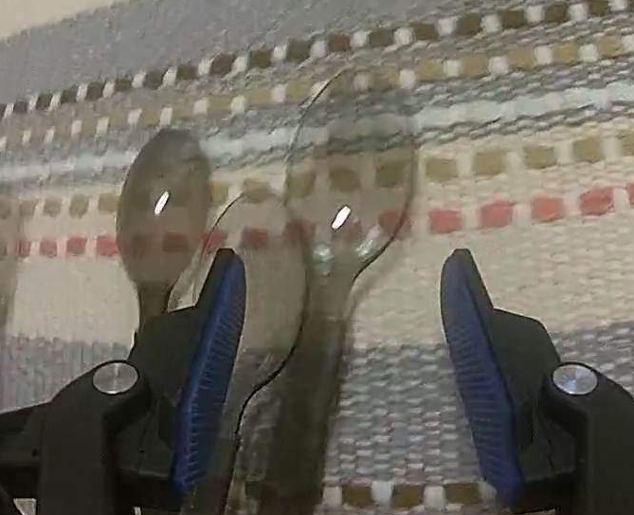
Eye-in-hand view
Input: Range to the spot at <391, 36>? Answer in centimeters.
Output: Relative to the camera, the spot at <391, 36> sits at a depth of 16.0 centimeters.
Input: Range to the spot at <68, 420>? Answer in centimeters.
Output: Relative to the camera, the spot at <68, 420> sits at a depth of 7.7 centimeters.
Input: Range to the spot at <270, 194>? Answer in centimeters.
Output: Relative to the camera, the spot at <270, 194> sits at a depth of 16.3 centimeters.
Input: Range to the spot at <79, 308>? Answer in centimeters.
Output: Relative to the camera, the spot at <79, 308> sits at a depth of 17.7 centimeters.
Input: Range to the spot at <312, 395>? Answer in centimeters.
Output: Relative to the camera, the spot at <312, 395> sits at a depth of 14.9 centimeters.
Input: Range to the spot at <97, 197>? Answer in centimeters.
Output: Relative to the camera, the spot at <97, 197> sits at a depth of 18.2 centimeters.
